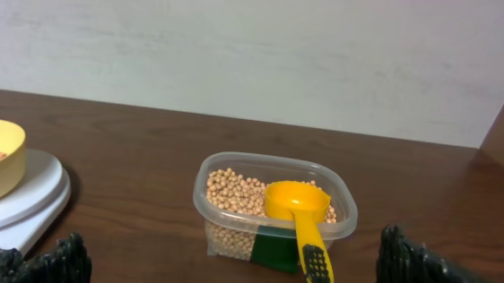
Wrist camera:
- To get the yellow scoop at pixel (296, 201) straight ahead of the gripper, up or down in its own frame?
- For pointing at the yellow scoop at pixel (296, 201), the required vertical shift in the gripper's frame is down.
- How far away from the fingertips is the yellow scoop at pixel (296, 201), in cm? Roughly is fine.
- Around 22 cm to the yellow scoop at pixel (296, 201).
